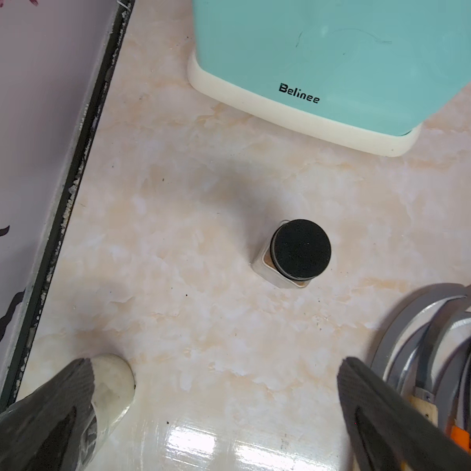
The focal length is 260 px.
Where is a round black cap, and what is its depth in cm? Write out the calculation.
Location: (300, 246)
Edges: (273, 263), (327, 236)
Apparent span = sqrt((327 - 273)^2 + (263 - 236)^2) = 60 px
True span: about 4.3 cm
Distance from the camera = focal length * true span / apparent span = 260 * 4.3 / 60 = 18.6 cm
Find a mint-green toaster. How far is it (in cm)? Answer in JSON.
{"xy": [344, 71], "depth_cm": 22.8}
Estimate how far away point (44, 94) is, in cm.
31.2
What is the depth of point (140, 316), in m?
0.282
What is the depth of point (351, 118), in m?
0.275
